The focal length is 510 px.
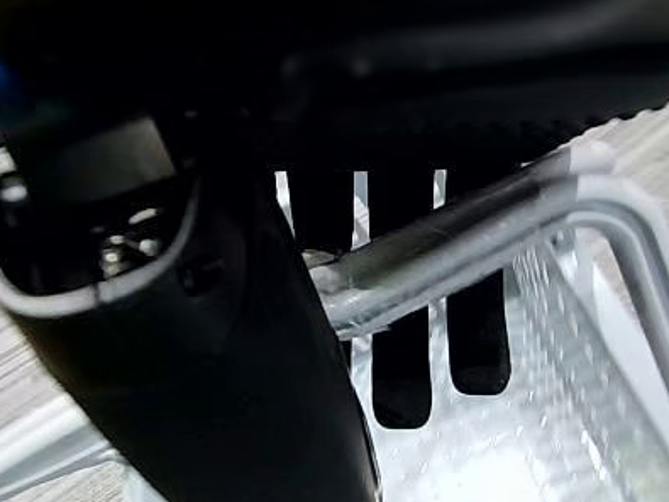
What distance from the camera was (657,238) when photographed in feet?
0.42

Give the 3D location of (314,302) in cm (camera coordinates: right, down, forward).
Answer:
(-0.2, 0.6, 6.2)

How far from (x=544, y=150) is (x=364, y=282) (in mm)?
42

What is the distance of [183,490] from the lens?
0.206 ft

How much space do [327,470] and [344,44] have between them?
2.00 inches

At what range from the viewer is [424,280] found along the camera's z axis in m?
0.10

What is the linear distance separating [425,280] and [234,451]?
0.06 metres

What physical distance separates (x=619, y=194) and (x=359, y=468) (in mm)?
89

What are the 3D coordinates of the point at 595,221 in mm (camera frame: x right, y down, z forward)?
(60, -7, 117)

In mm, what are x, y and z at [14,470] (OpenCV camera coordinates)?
(-99, 68, 155)

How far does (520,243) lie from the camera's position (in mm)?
104

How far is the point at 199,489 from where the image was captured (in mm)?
62

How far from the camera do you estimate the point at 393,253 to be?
0.10m

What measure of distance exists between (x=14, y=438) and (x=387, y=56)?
0.16 meters

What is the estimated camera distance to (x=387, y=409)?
13.1 centimetres

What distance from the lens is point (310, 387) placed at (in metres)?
0.06

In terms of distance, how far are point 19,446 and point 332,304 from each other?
11.9 centimetres

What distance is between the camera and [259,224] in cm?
5.8
